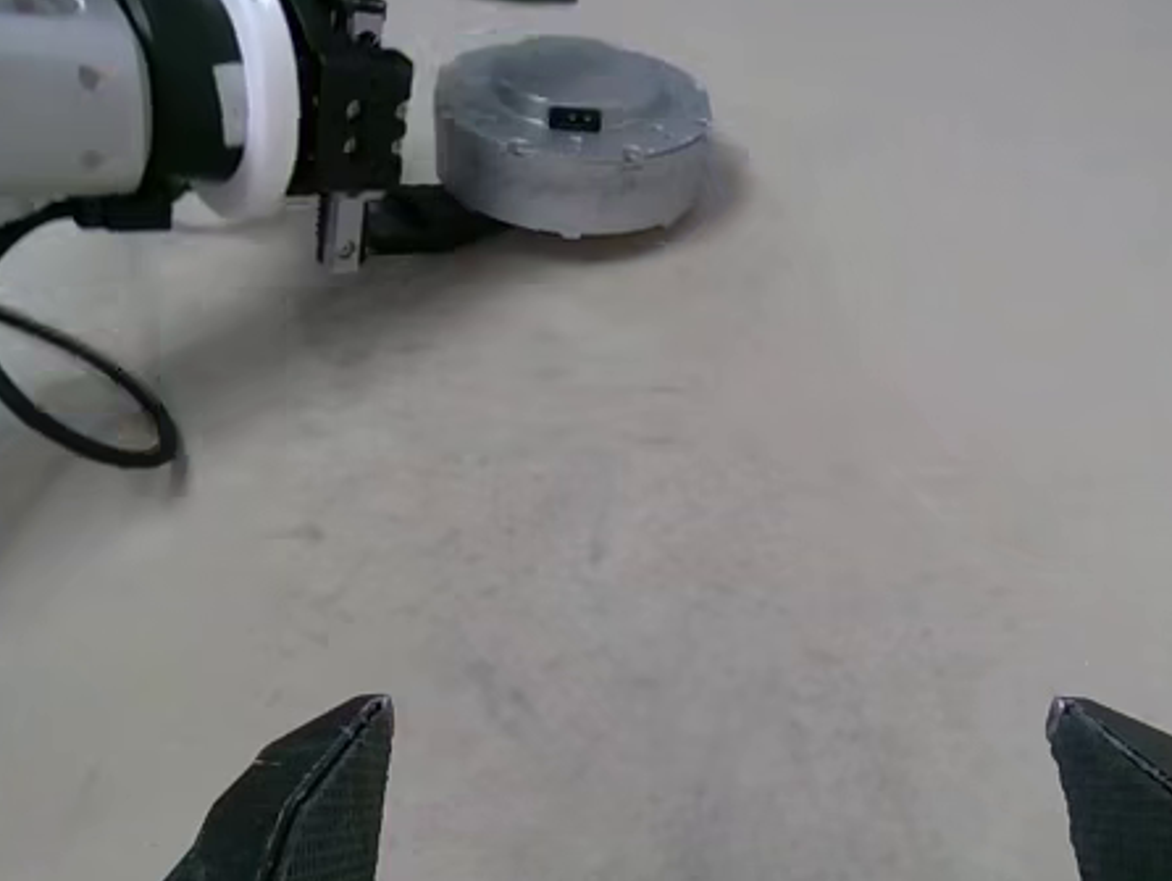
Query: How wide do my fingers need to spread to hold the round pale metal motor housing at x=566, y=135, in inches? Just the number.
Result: 3
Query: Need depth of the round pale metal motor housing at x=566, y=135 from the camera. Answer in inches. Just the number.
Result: 12
